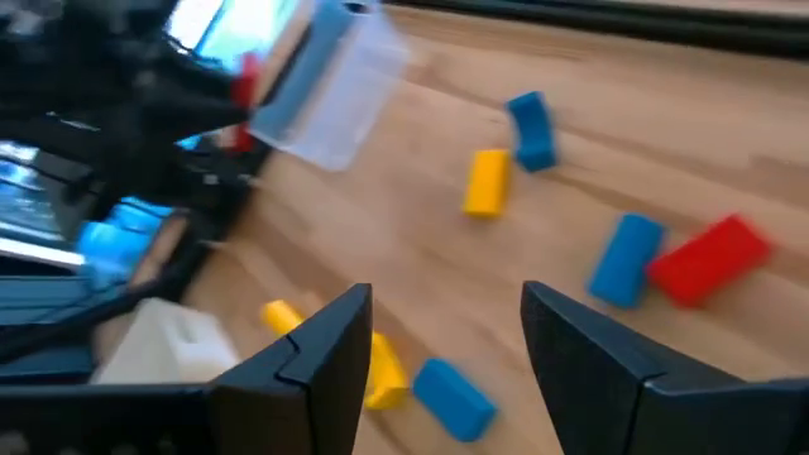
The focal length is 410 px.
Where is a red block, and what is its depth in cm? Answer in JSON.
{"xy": [692, 271], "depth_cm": 25.1}
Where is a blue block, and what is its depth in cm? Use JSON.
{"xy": [459, 405], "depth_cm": 30.3}
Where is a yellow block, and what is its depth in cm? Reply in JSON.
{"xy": [487, 185], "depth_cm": 36.9}
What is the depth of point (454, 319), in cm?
36.2
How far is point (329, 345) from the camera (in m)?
0.071
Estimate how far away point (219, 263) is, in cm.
59.4
